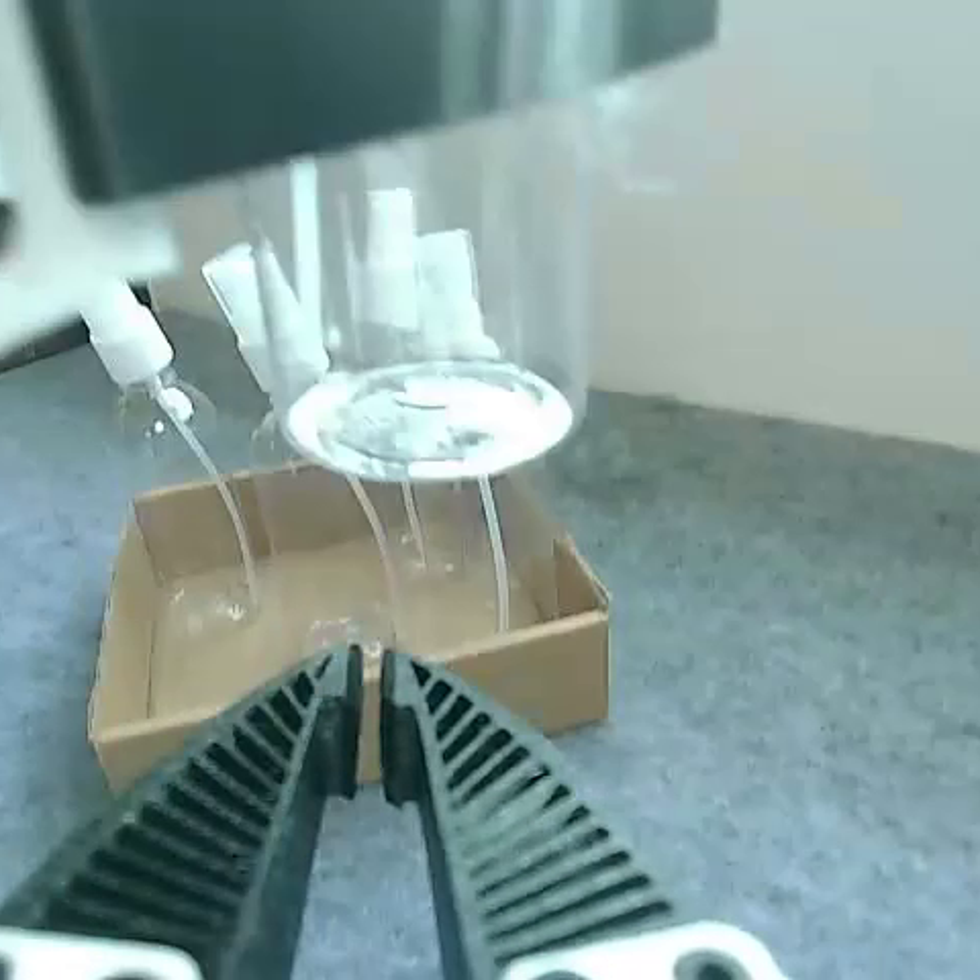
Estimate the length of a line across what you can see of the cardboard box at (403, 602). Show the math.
Real size ≈ 16.0 cm
Edges: (102, 642), (592, 577)
Size in pixels = sqrt((592 - 102)^2 + (642 - 577)^2) = 494 px
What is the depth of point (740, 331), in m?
0.460
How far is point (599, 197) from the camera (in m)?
0.475
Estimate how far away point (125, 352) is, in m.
0.300
